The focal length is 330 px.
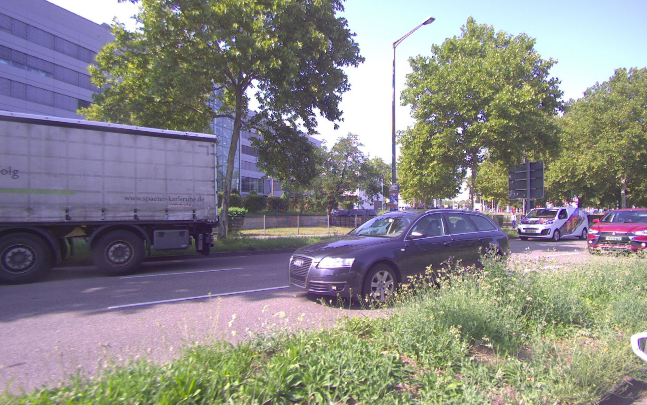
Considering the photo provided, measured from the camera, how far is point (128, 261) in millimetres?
7978

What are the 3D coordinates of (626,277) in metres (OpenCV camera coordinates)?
(4.53, 1.06, 5.00)

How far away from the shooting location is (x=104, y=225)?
813cm

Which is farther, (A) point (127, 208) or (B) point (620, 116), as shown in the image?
(B) point (620, 116)

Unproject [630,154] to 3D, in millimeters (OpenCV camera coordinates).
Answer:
(27417, -4365, 29824)

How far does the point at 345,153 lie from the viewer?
3341 cm

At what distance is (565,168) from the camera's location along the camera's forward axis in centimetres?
3351

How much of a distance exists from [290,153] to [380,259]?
36.2 ft

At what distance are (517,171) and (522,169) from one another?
14.9 inches

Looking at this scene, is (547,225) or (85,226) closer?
(85,226)

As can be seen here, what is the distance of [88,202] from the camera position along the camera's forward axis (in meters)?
7.60

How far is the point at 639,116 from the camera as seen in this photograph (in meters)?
29.6

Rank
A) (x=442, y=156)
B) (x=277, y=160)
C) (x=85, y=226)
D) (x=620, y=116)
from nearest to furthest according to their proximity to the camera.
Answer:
(x=85, y=226) < (x=277, y=160) < (x=442, y=156) < (x=620, y=116)

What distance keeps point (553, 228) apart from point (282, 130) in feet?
50.9

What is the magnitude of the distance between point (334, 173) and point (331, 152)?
2663mm

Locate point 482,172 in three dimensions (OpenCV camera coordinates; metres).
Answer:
(20.19, -3.96, 42.73)

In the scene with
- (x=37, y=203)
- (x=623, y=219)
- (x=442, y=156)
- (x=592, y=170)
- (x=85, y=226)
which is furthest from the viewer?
(x=592, y=170)

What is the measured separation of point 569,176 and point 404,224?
35044 mm

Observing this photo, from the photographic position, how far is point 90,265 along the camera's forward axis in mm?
9368

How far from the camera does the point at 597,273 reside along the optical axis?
487 centimetres

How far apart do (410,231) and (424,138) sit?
16894 mm

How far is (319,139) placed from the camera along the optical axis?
110ft

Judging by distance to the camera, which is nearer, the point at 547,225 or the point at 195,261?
the point at 195,261
